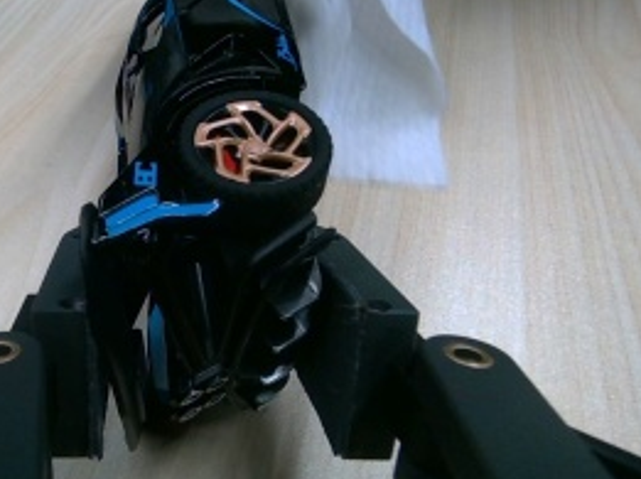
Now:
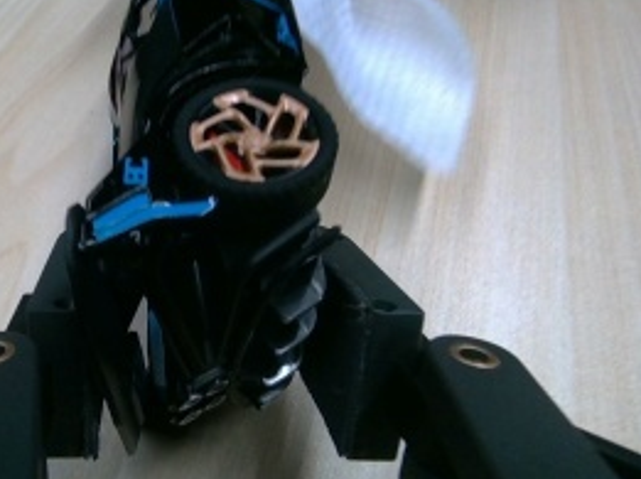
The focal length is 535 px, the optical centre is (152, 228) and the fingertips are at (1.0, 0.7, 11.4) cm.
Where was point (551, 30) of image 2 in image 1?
[509, 82]
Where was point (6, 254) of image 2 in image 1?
out of view
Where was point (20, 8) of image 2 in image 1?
out of view
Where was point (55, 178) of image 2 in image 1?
[9, 234]
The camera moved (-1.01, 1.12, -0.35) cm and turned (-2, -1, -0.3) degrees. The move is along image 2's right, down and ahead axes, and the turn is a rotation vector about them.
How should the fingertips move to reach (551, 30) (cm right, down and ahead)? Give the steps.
Same point in image 1: (509, 82)
Lens distortion: small
With the camera's turn undone = (509, 82) rotated by (2, 1, 0.3) degrees = (527, 62)
Shift in y = 62 - 30 = 32 px
Pixels from centre = 62 - 228 = -166 px
Depth = (focal length * move down - pixels from centre * move ahead) / shift = (535 * 1.12 - (-166) * (-0.35)) / 32 = (599.2 - 58.1) / 32 = 541.1 / 32 = 16.9 cm
Right of the camera: about 12.8 cm
Down from the camera: about -6.3 cm
From the fingertips = (right, down, depth) - fingertips = (12.8, -6.3, 16.9) - (1.0, 0.7, 11.4) = (11.8, -7.0, 5.5) cm
Between the fingers? no
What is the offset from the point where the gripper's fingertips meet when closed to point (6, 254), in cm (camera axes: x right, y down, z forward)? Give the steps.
Same point in image 1: out of view, so can't triangulate
Estimated depth: about 14.5 cm
Right of the camera = (x - centre x) * depth / focal length = (6 - 152) * 14.5 / 535 = -4.0 cm
Down from the camera = (y - centre y) * depth / focal length = (254 - 228) * 14.5 / 535 = 0.7 cm
From the fingertips = (right, down, depth) - fingertips = (-4.0, 0.7, 14.5) - (1.0, 0.7, 11.4) = (-5.0, 0.0, 3.1) cm
Between the fingers? no
